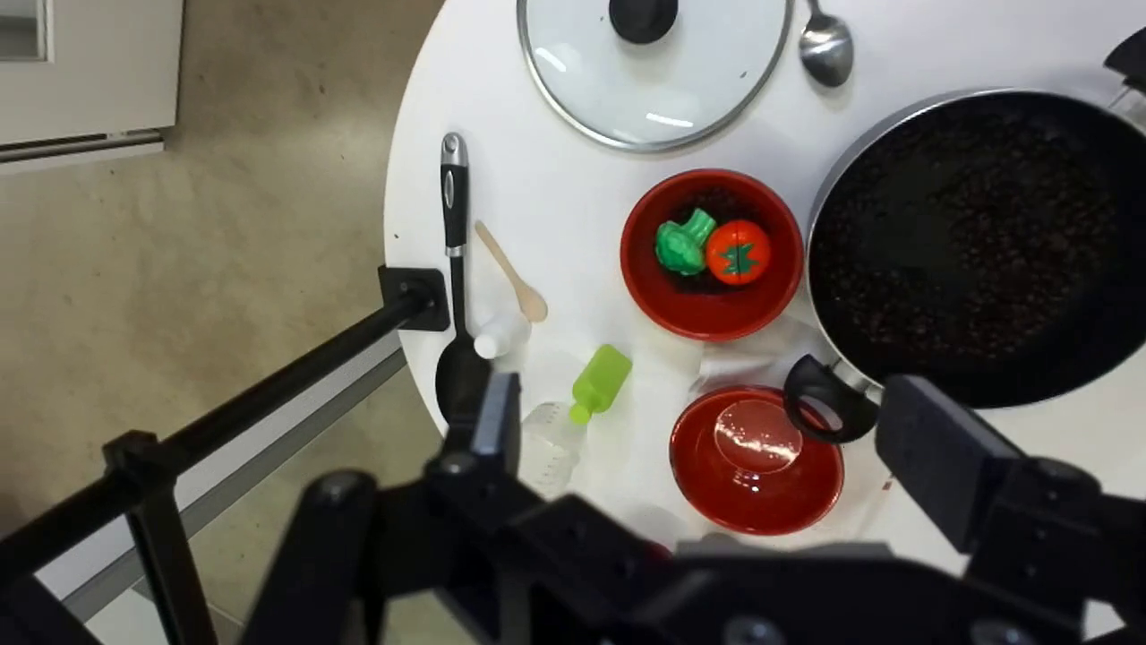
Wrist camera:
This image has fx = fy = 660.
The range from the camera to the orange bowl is 633 mm.
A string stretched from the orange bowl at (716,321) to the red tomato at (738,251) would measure 78 mm.
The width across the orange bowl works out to 166 mm.
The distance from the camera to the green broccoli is 611 mm.
